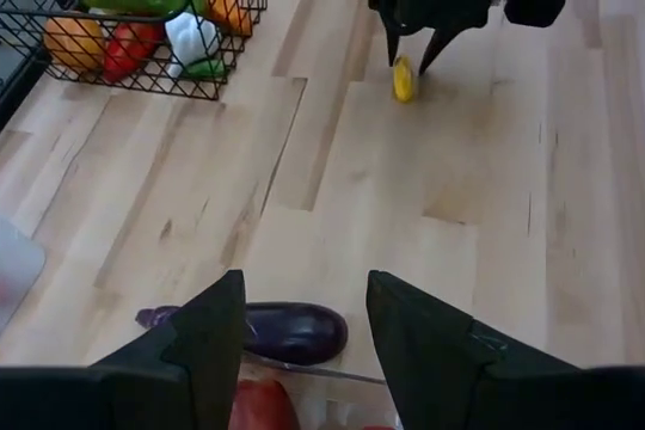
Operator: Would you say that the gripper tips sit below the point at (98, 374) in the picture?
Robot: No.
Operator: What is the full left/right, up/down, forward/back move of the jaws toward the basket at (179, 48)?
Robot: 0.112 metres to the left, 0.087 metres up and 0.362 metres forward, gripper frame.
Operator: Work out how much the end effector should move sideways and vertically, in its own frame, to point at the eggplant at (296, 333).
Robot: The in-plane displacement from the gripper axis to the eggplant at (296, 333) amounts to 0.006 metres to the right and 0.104 metres down.
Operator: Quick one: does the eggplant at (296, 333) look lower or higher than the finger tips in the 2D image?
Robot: The eggplant at (296, 333) is lower in the 2D image.
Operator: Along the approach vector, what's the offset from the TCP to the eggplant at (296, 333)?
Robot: 0.118 metres ahead.
